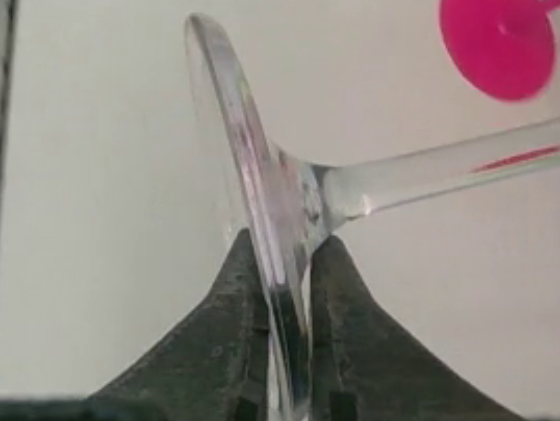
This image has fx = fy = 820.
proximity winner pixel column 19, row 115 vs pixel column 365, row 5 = Pixel column 19, row 115
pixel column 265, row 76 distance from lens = 34.2 cm
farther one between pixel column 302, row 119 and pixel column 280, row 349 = Pixel column 302, row 119
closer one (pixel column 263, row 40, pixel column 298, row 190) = Pixel column 298, row 190
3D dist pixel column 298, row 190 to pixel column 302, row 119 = 21.3 cm
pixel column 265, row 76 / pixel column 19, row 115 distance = 10.2 cm
